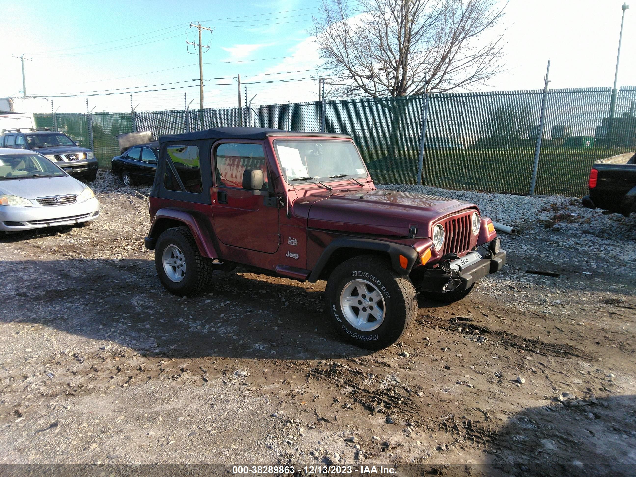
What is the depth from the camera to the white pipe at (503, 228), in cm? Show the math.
Edges: (493, 224), (516, 232)
True size across the view ~ 34.4 cm
Size in the image = sqrt((516 - 493)**2 + (232 - 224)**2) = 24 px
Focal length ~ 440 px
Distance from the camera = focal length * true size / size in the image = 440 * 34.4 / 24 = 630.7 cm
